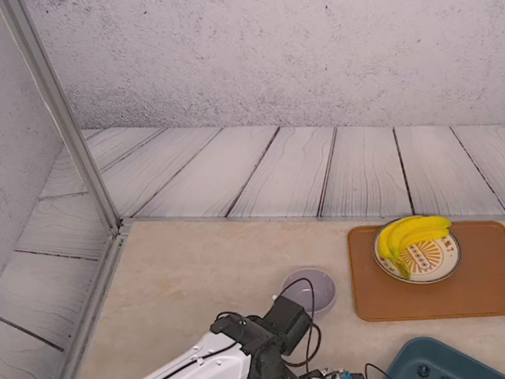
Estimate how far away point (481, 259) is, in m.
1.138
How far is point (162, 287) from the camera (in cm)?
111.1
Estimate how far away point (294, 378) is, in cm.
71.4
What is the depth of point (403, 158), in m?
1.137
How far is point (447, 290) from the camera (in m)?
1.086
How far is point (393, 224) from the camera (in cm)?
114.5
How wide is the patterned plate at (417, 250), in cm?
20.5
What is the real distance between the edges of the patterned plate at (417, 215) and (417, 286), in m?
0.159
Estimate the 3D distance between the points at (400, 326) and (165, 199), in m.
0.638
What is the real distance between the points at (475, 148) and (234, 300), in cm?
62.1
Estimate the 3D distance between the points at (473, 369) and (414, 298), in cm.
21.2
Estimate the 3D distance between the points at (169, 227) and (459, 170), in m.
0.701
